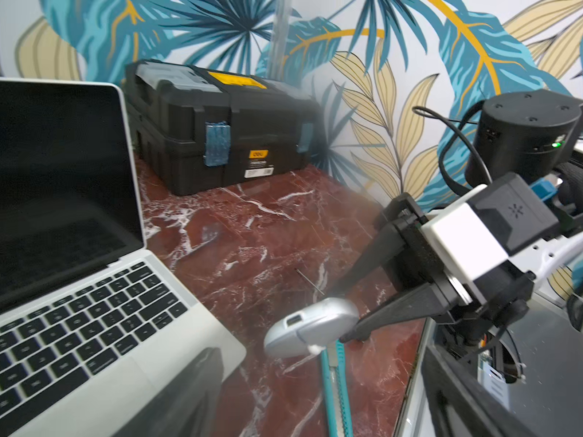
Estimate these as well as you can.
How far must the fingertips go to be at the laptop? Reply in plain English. 12.1 inches.
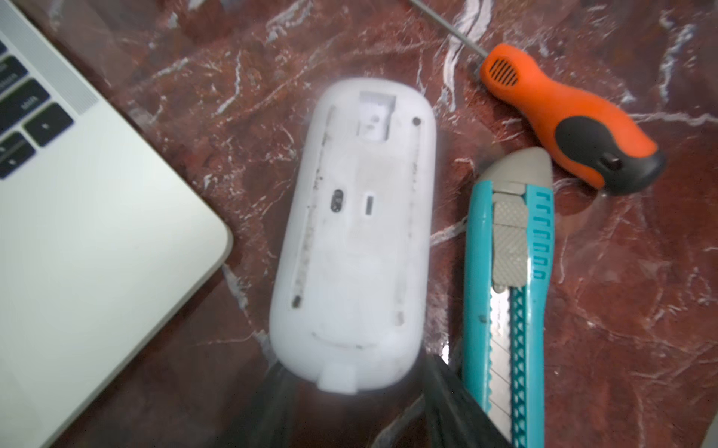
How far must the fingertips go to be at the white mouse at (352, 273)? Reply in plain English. 1.4 inches.
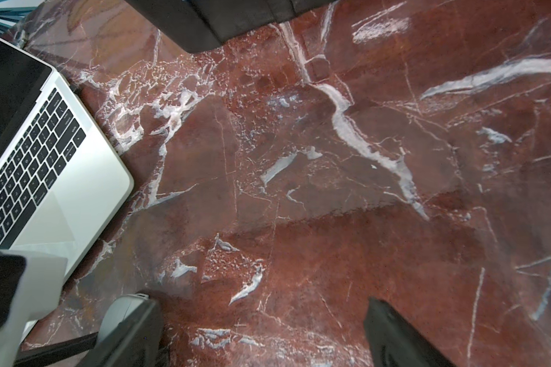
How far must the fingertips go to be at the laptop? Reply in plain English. 14.1 inches.
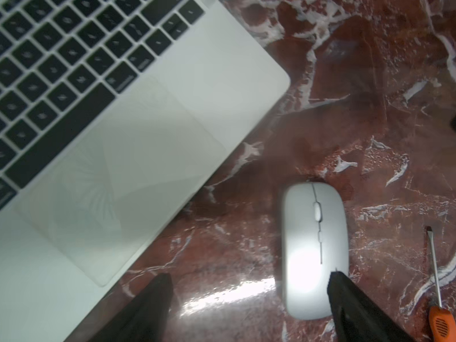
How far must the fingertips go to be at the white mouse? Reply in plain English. 3.2 inches.
